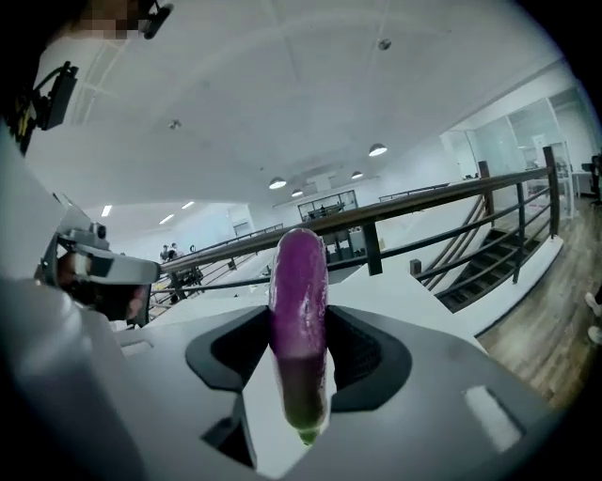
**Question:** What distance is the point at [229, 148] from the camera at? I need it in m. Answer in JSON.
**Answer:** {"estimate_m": 3.16}

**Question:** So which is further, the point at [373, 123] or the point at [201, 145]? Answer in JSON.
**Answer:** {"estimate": "point at [373, 123]"}

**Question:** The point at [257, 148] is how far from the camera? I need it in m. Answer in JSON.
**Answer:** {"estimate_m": 3.59}

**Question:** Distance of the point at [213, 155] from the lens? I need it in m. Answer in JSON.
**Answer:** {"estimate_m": 3.13}

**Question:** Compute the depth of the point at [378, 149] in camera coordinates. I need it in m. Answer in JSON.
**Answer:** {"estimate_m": 3.22}

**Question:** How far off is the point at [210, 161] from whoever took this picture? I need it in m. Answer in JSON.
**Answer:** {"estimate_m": 3.24}

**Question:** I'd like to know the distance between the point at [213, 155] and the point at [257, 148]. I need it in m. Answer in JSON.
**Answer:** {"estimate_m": 1.22}

